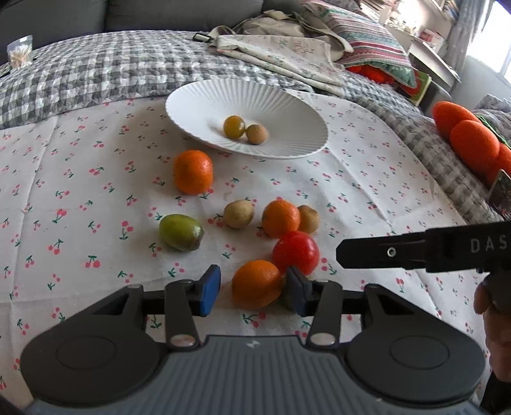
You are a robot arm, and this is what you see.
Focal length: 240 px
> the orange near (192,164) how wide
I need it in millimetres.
36mm
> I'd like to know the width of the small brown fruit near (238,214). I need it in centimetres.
2.6cm
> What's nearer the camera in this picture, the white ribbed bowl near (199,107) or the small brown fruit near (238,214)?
The small brown fruit
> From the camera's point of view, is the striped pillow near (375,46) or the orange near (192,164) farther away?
The striped pillow
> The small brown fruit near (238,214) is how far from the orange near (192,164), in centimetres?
6.0cm
